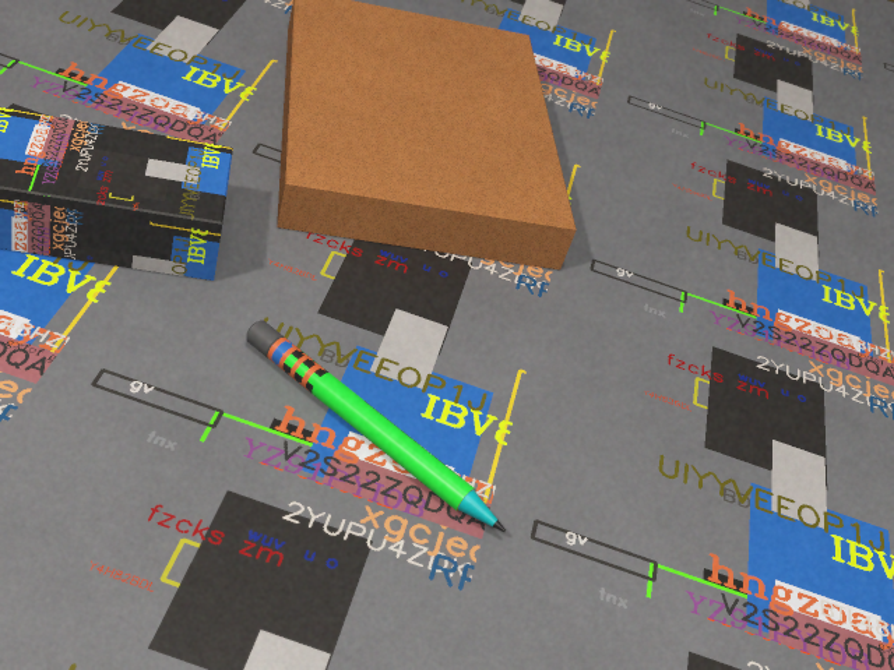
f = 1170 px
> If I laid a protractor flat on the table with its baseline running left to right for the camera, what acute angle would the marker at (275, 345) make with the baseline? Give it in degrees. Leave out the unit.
39
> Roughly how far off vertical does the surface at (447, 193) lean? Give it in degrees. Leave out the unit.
90
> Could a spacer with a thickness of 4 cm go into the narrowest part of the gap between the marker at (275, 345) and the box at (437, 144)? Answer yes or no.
yes
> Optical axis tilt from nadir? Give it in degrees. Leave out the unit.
49
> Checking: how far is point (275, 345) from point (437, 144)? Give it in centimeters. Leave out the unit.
17
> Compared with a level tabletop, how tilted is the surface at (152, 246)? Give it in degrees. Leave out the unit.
90
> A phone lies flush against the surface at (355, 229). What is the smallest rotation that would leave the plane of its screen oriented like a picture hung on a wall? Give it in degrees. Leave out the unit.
0
